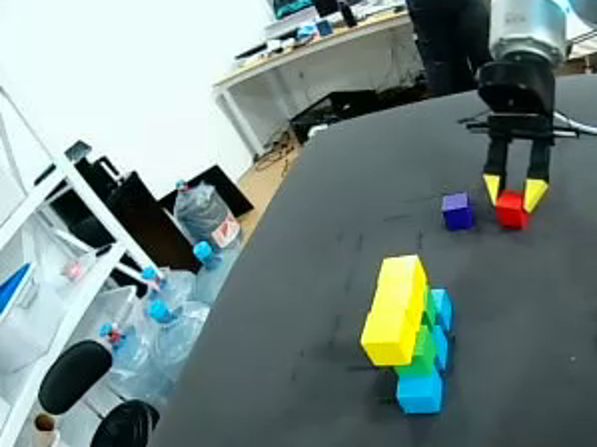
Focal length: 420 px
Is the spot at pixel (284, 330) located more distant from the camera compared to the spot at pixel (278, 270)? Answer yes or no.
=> no
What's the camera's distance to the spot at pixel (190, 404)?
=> 45.8 cm
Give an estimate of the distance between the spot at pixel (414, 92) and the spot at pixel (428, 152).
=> 258.8 cm
